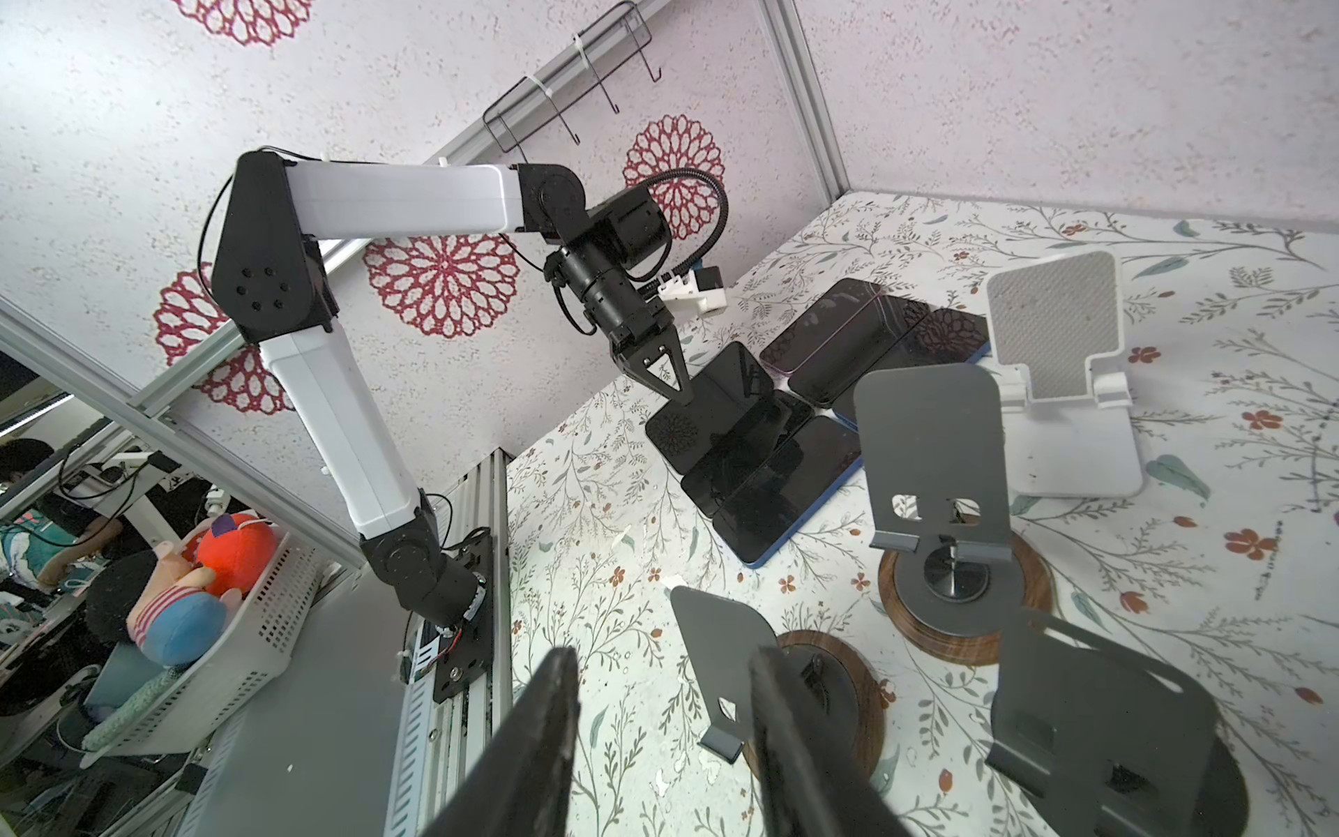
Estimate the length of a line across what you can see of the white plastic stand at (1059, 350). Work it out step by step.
Actual span ≈ 13.9 cm
Endpoints: (1049, 258), (1076, 496)
Span in pixels = √((1076 − 1049)² + (496 − 258)²) = 240 px
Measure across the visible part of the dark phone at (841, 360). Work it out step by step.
Actual span ≈ 15.0 cm
Endpoints: (802, 397), (908, 300)
Span in pixels = √((908 − 802)² + (397 − 300)²) = 144 px
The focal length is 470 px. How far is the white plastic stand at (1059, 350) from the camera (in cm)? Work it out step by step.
Depth = focal length × actual span / span in pixels = 470 × 13.9 / 240 = 27.2 cm
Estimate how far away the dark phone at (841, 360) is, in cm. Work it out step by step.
Depth = focal length × actual span / span in pixels = 470 × 15.0 / 144 = 49.0 cm
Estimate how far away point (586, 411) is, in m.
0.74
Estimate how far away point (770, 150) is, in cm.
77.5
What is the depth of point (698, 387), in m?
0.54
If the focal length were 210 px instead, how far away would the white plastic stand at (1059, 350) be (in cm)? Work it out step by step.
Depth = focal length × actual span / span in pixels = 210 × 13.9 / 240 = 12.2 cm
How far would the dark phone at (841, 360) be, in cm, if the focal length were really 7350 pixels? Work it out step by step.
Depth = focal length × actual span / span in pixels = 7350 × 15.0 / 144 = 765.6 cm
